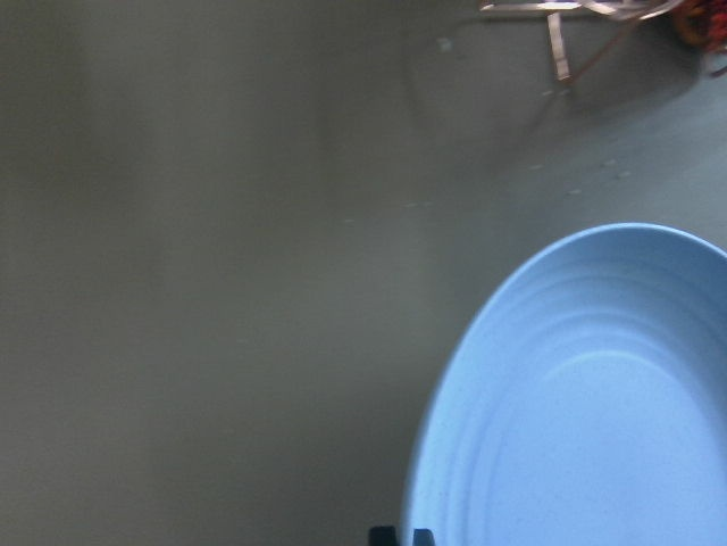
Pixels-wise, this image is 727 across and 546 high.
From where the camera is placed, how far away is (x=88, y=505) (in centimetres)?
20.6

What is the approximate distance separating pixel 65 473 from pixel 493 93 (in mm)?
243

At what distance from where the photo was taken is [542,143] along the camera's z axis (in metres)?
0.242

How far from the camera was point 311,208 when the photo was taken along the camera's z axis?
0.756 ft

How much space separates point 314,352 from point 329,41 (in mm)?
141

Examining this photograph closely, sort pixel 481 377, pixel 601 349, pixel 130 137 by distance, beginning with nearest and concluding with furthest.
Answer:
pixel 481 377 < pixel 601 349 < pixel 130 137

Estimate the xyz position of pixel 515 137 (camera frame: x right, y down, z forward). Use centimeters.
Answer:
(6.9, -6.3, 24.1)

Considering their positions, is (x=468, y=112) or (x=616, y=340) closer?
(x=616, y=340)

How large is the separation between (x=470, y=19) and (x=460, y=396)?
175 mm

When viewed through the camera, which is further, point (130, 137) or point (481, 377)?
point (130, 137)

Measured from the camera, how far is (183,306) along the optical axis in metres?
0.221

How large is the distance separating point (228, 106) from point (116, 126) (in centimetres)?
4.9

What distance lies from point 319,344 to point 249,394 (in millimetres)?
35

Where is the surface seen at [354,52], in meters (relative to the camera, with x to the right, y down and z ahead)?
(-0.004, -0.102, 0.242)

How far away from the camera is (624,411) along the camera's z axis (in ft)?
0.681

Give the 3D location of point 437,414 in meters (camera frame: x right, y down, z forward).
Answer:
(0.025, 0.047, 0.178)

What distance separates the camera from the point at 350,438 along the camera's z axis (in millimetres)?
217

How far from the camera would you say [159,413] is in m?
0.213

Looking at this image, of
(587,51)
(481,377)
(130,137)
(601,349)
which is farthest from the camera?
(587,51)

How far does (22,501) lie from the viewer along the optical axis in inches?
8.08

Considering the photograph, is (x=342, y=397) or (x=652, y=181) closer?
(x=342, y=397)

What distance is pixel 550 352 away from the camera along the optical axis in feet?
0.659

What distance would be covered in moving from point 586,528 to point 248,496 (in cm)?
12.9
